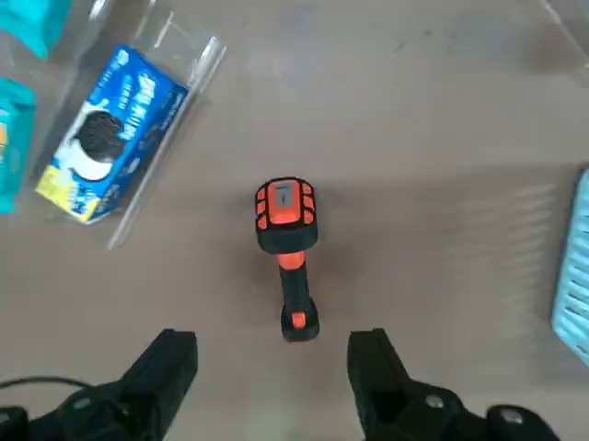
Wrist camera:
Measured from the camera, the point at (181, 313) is 51 cm away.
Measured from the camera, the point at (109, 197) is 39 cm away.
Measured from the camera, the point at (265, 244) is 39 cm away.
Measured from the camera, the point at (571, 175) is 46 cm away.
